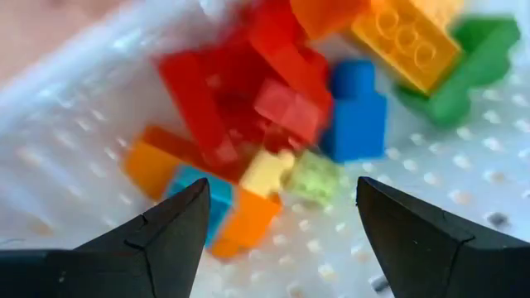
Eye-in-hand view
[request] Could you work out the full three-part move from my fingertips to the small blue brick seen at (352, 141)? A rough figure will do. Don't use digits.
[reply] Right two inches, then up zero inches, then forward two inches
